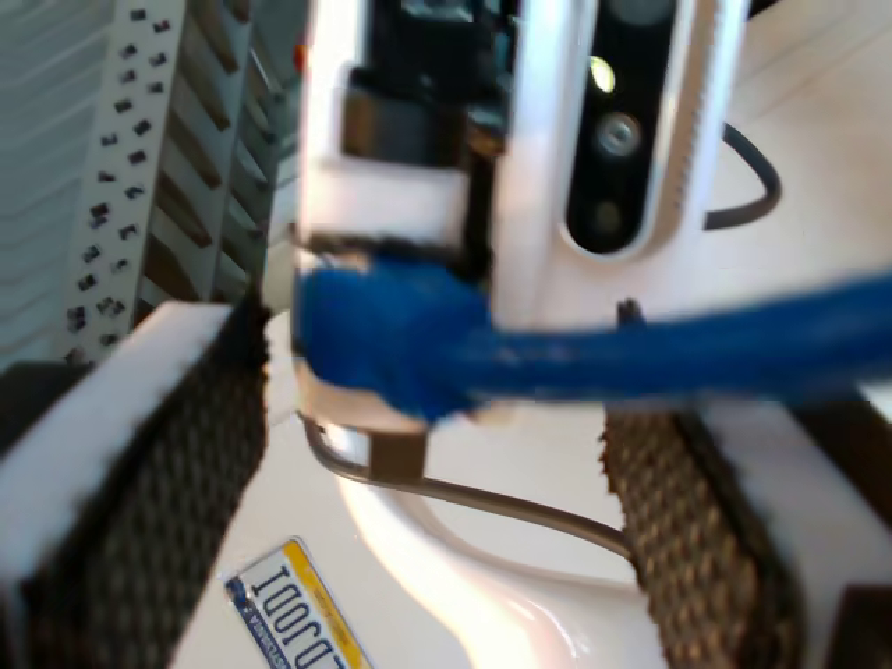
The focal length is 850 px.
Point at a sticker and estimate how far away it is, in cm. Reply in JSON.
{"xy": [300, 606], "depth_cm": 130.2}
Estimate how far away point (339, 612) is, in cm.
128.9
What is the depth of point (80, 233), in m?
3.272
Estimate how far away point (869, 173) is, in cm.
150.4
